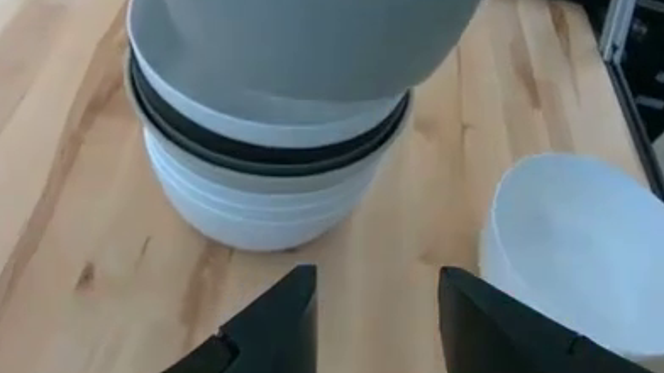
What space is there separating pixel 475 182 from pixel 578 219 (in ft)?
0.282

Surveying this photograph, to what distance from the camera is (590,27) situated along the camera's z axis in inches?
25.97

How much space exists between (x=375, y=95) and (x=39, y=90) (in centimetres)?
30.0

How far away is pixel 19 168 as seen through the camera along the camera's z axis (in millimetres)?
369

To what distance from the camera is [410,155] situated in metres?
0.462

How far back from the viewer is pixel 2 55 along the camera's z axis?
0.428 meters

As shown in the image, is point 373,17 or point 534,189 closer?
point 373,17

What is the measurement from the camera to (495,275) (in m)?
0.363

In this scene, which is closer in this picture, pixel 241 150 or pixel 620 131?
pixel 241 150

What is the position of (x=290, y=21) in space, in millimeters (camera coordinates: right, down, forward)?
(-15, -60, 199)

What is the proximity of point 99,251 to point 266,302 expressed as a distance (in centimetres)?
29.7

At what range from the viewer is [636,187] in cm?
41.2

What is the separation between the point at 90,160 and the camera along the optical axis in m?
0.387

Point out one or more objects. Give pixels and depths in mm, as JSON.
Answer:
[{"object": "grey bowl", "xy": [309, 2], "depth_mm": 192}]

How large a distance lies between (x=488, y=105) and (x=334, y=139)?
0.300 meters

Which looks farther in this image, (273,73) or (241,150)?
(241,150)

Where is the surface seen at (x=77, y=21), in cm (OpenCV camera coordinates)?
(-21.9, -14.2, 46.9)

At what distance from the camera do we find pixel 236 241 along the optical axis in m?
0.344
